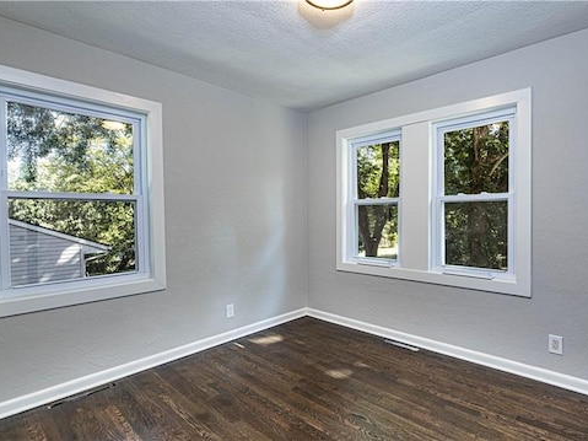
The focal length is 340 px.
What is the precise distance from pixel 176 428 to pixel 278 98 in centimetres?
301

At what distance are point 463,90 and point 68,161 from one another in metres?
3.12

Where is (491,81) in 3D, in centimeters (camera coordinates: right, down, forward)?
(158, -111, 254)

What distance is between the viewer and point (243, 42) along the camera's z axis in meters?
2.46

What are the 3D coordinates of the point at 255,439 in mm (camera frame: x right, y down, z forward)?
(-202, 1221, 1921)

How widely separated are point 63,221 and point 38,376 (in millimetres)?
1042

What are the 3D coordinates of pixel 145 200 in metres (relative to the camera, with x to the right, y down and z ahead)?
(-1.22, -0.16, 2.97)

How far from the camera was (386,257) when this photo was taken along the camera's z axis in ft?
11.4

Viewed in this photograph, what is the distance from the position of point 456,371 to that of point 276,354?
1497 mm

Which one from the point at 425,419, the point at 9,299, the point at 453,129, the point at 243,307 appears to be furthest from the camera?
the point at 243,307

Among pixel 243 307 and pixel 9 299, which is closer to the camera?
pixel 9 299

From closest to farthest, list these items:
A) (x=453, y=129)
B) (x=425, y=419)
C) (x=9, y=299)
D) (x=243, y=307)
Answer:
(x=425, y=419) < (x=9, y=299) < (x=453, y=129) < (x=243, y=307)

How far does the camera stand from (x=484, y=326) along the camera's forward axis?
2618mm

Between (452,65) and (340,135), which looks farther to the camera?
(340,135)

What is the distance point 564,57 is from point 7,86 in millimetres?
3737

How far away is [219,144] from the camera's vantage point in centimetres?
335

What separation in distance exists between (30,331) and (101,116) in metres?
1.59

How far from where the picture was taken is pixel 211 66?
2907mm

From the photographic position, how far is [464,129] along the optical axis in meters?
2.83

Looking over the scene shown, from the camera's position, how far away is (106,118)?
2803 mm

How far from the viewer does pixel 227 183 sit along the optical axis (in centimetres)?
342

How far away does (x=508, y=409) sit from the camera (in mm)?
1994
